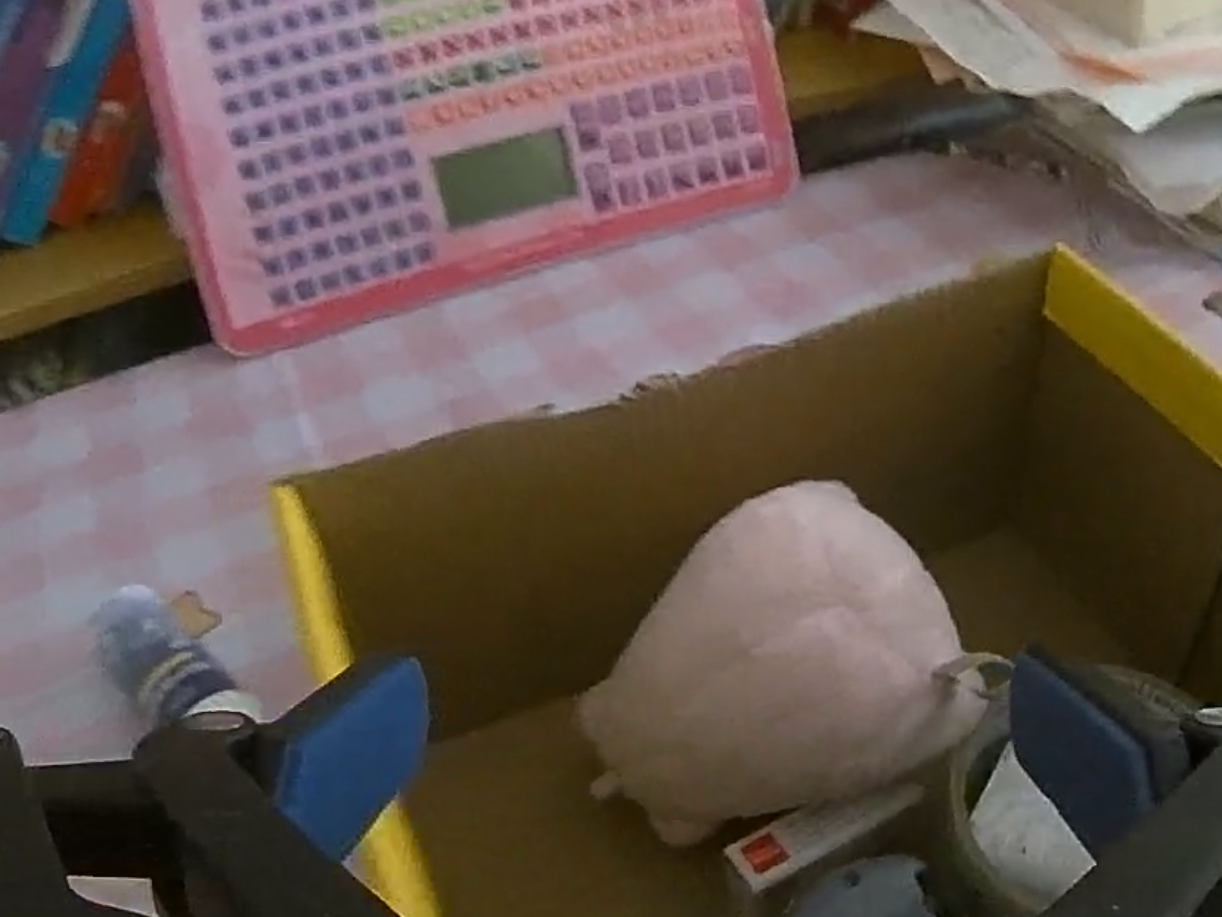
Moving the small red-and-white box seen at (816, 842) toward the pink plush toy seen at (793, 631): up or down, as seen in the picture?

up

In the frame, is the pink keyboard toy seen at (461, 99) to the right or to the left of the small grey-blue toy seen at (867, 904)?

left

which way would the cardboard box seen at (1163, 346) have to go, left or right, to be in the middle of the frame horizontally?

left

